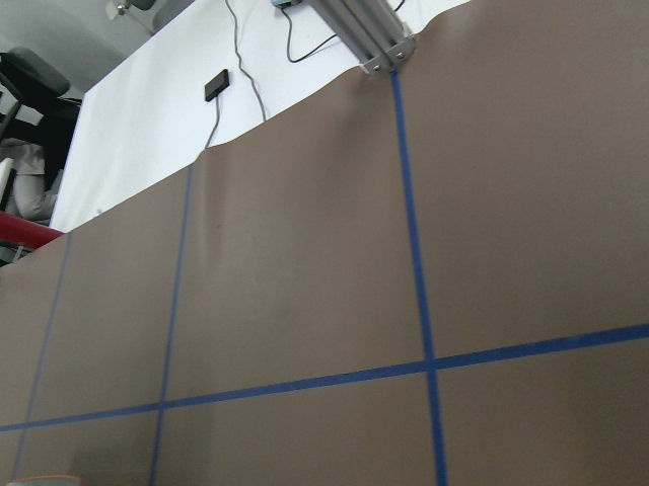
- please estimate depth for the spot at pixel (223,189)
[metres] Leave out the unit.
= 0.728
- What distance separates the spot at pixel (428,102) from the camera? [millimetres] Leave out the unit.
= 537
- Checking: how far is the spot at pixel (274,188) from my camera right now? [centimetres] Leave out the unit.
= 65.5
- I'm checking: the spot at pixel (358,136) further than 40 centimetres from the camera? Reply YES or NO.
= YES
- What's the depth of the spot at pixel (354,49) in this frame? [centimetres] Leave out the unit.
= 56.2
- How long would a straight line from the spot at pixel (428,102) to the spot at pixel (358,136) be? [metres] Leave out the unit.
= 0.096
